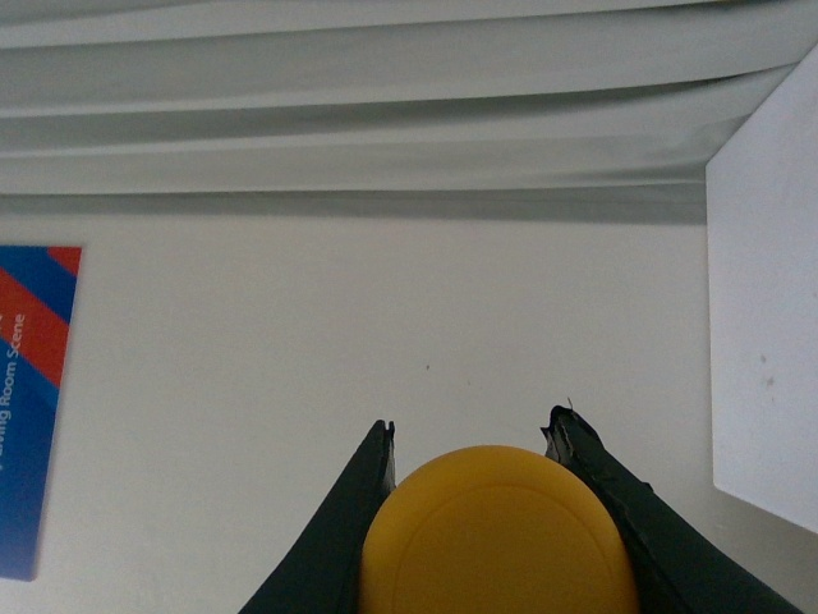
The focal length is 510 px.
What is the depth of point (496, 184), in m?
0.777
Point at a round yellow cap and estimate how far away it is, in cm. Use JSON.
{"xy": [499, 536], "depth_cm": 6.4}
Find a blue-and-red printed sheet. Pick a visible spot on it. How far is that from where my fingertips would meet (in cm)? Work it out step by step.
Where the fingertips would meet: pixel (449, 427), depth ≈ 10.0 cm
Blue-and-red printed sheet: pixel (32, 411), depth ≈ 87.3 cm
Forward = object depth - fingertip depth = 87.3 - 10.0 = 77.3 cm
Right of the fingertips ≈ -66.2 cm
Down from the fingertips ≈ 14.7 cm
Distance = √(forward² + right² + down²) = √(77.3² + (-66.2)² + 14.7²) = 102.8 cm
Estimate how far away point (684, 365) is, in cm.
72.8
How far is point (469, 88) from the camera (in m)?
0.531
